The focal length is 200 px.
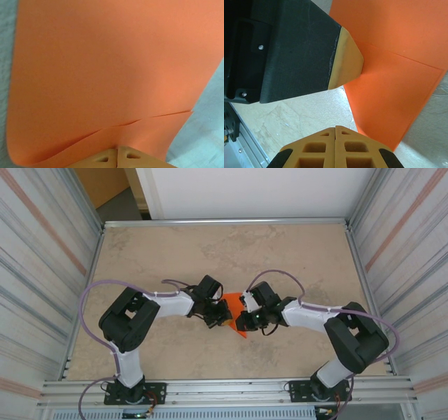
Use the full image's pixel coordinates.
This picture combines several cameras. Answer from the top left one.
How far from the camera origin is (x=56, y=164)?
7.1cm

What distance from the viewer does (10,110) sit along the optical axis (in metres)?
0.050

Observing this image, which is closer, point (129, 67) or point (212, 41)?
point (129, 67)

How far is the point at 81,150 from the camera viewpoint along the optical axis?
2.99 inches

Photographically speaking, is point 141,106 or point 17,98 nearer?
point 17,98

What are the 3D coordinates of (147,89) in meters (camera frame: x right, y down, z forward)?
(0.014, 0.002, 0.081)

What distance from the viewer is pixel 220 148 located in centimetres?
26.1

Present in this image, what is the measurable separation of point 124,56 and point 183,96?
0.054m

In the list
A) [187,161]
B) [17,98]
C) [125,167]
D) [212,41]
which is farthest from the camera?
[187,161]

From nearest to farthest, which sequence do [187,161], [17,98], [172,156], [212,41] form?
1. [17,98]
2. [212,41]
3. [172,156]
4. [187,161]

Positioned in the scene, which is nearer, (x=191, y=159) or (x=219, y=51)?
(x=219, y=51)

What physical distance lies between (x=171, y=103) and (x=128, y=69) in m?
0.042

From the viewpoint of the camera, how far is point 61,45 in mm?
49

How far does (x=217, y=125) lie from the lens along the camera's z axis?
187 millimetres

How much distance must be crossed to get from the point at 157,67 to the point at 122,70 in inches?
0.69

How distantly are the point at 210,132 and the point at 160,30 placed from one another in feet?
0.494

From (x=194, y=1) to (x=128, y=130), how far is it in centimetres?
5.7

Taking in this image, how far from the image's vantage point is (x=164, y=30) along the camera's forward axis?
0.069m

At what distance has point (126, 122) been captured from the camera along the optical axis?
0.085m

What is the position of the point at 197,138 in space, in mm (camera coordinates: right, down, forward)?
(71, 45, 168)

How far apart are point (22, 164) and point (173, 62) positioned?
65mm

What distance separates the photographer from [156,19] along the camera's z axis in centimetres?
6.4

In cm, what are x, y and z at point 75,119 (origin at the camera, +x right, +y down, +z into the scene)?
(-1.2, 1.2, 6.6)
